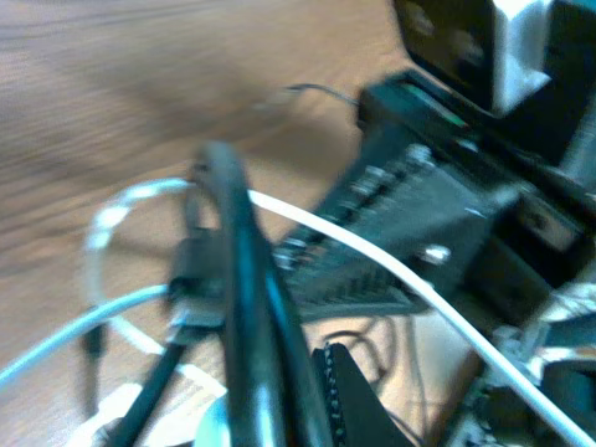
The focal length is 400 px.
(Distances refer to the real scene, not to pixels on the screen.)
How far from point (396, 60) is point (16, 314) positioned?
63.9cm

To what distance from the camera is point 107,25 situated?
17.17 inches

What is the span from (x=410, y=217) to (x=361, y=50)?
0.593 metres

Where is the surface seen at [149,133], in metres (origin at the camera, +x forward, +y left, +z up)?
(0.414, 0.151, 0.092)

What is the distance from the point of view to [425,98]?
0.496ft

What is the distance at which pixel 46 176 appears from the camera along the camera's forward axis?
0.352 m

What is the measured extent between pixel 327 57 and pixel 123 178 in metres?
0.360

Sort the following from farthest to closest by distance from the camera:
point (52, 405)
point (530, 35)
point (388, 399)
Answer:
point (388, 399) > point (52, 405) > point (530, 35)

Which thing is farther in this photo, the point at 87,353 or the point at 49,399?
the point at 87,353

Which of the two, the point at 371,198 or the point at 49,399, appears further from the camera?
the point at 49,399

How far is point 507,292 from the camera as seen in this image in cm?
14.4

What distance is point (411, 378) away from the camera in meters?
0.463

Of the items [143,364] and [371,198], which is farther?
[143,364]

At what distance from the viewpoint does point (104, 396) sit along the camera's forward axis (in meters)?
0.315

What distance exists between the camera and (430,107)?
148 mm

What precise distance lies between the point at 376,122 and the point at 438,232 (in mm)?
54

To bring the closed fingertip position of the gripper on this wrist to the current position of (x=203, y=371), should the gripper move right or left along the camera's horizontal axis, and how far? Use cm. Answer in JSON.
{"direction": "left", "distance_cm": 8.5}

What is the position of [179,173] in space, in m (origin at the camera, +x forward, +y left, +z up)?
(0.414, 0.121, 0.051)

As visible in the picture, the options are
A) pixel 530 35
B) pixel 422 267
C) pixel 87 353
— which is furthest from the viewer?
pixel 87 353

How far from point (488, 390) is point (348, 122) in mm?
386

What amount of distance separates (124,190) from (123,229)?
0.126 feet

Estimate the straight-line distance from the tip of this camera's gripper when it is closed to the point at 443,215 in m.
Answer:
0.063

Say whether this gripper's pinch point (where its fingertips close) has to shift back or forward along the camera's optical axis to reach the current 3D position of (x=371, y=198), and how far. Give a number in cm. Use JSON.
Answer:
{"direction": "forward", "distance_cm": 3.6}

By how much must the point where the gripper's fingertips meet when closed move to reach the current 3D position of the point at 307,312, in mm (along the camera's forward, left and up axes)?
(37, -2, 5)

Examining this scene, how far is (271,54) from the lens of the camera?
54.2 cm

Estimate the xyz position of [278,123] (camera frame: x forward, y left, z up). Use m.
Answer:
(0.503, 0.024, 0.124)

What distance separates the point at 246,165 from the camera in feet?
1.501
